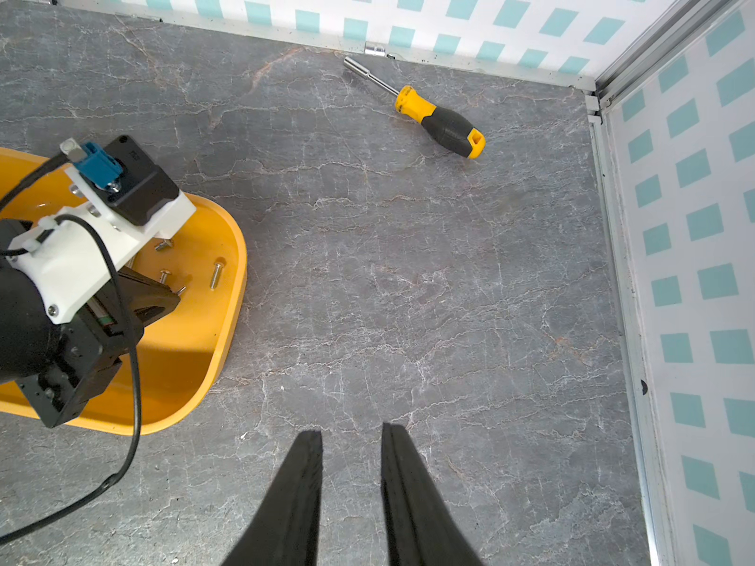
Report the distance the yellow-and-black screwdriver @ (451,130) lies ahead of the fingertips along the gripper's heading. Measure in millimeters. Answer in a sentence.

In the gripper's forward direction, the gap from the tips to the yellow-and-black screwdriver @ (451,130) measures 317 millimeters.

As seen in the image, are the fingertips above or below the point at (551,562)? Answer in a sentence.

The fingertips appear above the point at (551,562) in the image.

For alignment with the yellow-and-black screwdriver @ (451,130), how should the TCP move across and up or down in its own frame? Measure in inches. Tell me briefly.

Shift 4.2 inches right and 2.5 inches up.

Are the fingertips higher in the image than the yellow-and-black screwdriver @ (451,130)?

No.

